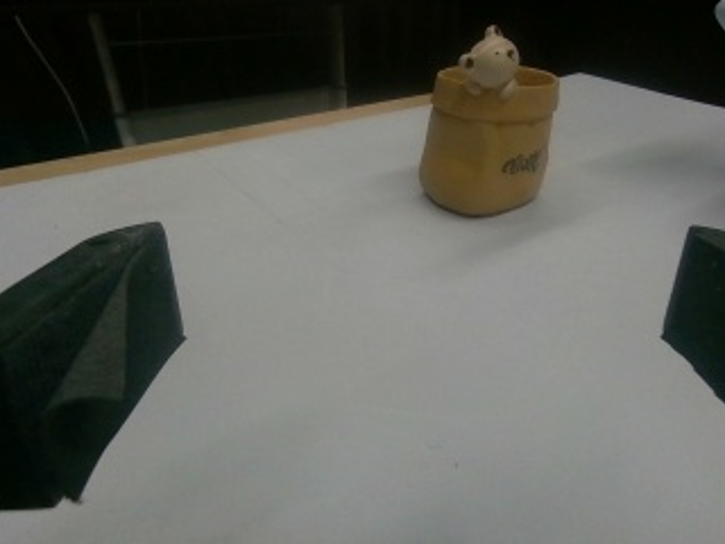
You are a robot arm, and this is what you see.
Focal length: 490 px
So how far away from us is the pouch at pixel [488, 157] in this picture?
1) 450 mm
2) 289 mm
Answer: 2
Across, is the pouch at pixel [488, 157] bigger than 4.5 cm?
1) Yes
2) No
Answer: 1
